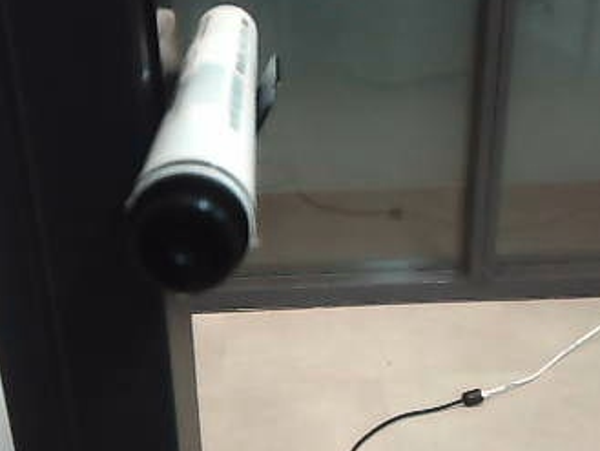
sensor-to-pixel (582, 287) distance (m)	1.8
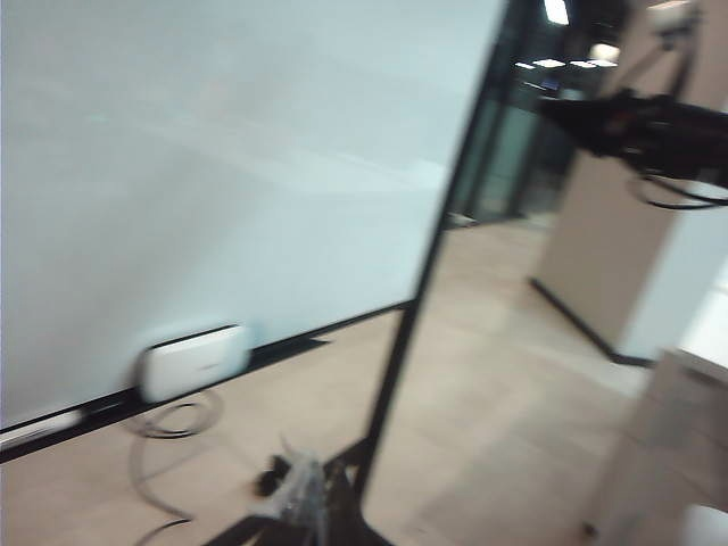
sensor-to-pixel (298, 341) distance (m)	0.8
